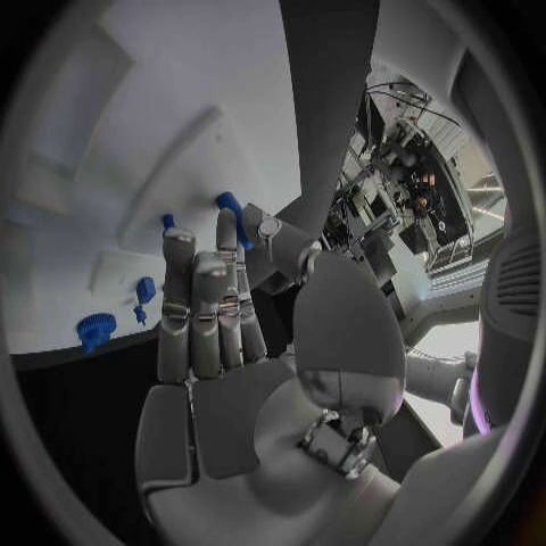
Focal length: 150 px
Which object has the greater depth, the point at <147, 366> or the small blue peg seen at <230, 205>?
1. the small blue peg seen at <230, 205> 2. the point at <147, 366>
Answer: 2
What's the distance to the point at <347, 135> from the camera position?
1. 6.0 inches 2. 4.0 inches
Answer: 1
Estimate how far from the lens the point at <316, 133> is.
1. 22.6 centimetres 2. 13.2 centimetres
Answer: 2
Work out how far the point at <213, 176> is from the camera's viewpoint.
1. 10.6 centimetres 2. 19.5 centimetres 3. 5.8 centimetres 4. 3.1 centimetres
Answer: 1
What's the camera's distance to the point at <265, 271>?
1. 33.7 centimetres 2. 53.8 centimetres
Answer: 2
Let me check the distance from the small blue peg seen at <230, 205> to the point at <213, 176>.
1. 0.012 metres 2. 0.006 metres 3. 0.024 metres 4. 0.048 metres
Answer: 3
